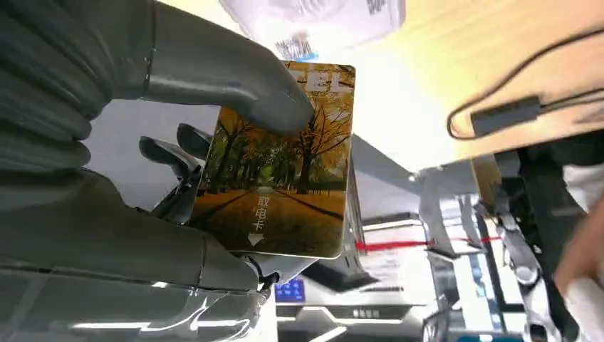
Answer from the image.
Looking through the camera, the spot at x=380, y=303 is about 7.043 m away.
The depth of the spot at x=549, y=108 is 0.382 m.
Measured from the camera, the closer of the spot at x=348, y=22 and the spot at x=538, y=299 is the spot at x=348, y=22.
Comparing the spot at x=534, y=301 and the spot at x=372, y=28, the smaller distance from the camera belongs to the spot at x=372, y=28.
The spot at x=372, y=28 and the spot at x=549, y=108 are 0.336 m apart.
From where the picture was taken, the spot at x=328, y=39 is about 0.187 m away.
